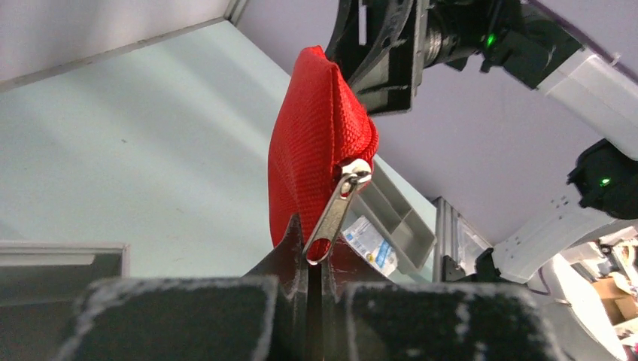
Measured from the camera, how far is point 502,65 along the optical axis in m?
0.328

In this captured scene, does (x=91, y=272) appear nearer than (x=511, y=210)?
Yes

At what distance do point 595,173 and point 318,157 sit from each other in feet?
1.659

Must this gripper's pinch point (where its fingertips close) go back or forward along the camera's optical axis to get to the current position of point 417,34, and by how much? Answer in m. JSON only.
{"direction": "forward", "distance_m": 0.121}

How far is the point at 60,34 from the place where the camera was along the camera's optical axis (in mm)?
404

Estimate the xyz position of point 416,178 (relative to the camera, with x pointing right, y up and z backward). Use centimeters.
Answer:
(26.6, 0.6, -90.6)

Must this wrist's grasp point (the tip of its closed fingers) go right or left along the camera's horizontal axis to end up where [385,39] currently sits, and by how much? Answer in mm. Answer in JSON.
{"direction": "right", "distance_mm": 55}

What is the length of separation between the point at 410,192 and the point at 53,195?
0.702 m

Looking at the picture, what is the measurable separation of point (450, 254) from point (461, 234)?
11.8 cm

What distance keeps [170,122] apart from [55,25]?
171 mm

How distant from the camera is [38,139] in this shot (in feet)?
1.203

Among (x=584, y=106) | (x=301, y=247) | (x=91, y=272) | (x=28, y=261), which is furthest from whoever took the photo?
(x=584, y=106)

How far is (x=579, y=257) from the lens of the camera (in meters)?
1.040

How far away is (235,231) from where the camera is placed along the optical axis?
1.500 feet

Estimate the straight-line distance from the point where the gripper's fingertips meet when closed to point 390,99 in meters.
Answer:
0.195

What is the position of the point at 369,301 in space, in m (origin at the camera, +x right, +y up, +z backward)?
(0.005, -0.013, -0.033)

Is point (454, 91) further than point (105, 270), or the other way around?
point (454, 91)

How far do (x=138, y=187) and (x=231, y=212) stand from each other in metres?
0.125

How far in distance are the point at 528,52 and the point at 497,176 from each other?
58.9 cm

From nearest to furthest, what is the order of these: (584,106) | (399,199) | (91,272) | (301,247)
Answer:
(301,247) < (91,272) < (584,106) < (399,199)

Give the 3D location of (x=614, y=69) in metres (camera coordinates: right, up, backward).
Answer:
(0.306, 0.116, -0.335)

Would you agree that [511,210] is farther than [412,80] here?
Yes

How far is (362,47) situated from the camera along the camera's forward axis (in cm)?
31.6

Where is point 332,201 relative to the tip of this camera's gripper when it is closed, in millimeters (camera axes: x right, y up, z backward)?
(5, 13, 62)

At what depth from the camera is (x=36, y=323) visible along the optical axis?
28.1 cm

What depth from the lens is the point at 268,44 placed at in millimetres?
808

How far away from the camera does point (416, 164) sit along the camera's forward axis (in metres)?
0.879
